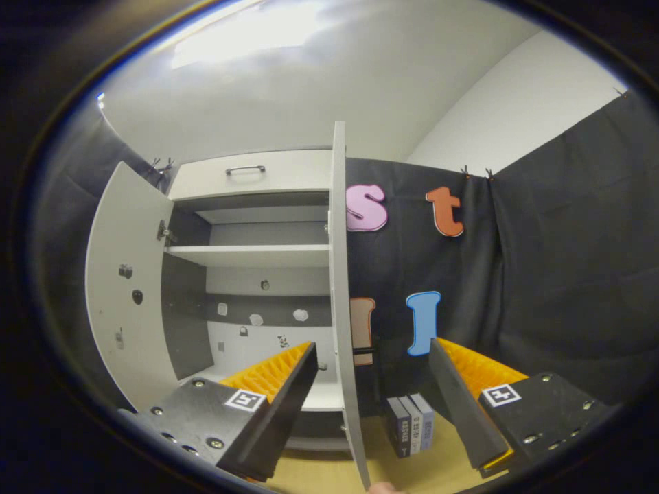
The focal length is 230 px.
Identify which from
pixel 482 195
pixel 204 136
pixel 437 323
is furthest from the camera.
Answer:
pixel 204 136

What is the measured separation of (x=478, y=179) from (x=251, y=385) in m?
1.281

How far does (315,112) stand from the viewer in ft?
5.385

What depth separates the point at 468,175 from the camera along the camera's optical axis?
37.12 inches

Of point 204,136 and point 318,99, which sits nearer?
point 318,99

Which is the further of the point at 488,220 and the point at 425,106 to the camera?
the point at 425,106

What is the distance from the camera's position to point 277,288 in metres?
0.749

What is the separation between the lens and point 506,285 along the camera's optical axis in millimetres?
750

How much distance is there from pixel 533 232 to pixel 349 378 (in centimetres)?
96.2

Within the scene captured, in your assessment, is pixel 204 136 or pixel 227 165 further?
pixel 204 136

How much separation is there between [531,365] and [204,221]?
1.466 m

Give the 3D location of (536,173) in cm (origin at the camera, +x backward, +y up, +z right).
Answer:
(-59.3, 38.5, 87.8)

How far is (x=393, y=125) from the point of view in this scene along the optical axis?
1772mm

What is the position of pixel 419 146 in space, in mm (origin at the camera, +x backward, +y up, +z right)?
(-1940, 1210, 892)

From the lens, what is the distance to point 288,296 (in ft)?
2.435

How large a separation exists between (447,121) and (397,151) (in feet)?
2.611

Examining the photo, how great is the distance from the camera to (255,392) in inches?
3.25

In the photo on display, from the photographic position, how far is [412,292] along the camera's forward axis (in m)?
0.793

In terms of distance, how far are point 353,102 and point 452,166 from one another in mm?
1041

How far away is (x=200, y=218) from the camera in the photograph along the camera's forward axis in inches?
27.14

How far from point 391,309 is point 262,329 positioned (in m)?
0.486

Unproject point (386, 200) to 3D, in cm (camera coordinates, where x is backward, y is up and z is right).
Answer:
(-89.7, 23.0, 24.0)

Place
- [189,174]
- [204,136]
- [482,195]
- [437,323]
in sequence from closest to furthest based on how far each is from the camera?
1. [189,174]
2. [437,323]
3. [482,195]
4. [204,136]
